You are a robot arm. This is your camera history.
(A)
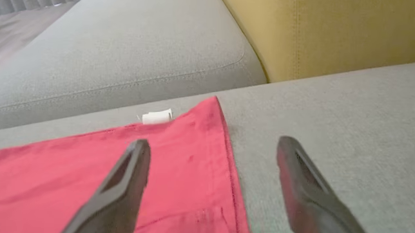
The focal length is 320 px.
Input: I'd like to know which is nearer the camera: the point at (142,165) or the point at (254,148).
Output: The point at (142,165)
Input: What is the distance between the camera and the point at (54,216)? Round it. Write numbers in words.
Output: Twenty-two centimetres
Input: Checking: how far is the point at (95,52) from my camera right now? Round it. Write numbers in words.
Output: Sixty-one centimetres
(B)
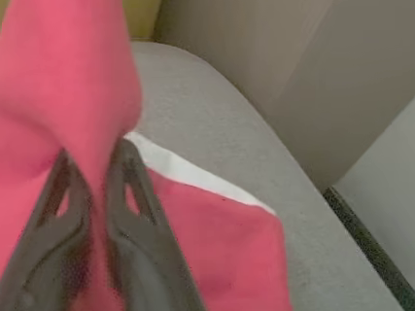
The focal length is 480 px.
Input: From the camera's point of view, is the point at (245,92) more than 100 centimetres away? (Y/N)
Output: N
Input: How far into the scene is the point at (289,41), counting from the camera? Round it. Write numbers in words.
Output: Forty-two centimetres
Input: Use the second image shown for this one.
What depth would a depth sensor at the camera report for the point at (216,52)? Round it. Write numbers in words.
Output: Fifty centimetres
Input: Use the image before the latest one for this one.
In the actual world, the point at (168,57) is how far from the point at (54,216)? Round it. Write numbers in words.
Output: Thirty-nine centimetres
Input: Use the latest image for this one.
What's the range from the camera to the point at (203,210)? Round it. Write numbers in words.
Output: Twenty-eight centimetres
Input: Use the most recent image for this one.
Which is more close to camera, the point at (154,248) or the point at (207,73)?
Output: The point at (154,248)
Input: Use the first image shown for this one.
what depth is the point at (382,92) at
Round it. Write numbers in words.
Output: Thirty-two centimetres
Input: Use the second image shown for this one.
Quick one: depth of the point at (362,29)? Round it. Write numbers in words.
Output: Forty-three centimetres
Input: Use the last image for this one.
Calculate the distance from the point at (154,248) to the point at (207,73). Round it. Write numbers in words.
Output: Thirty-eight centimetres
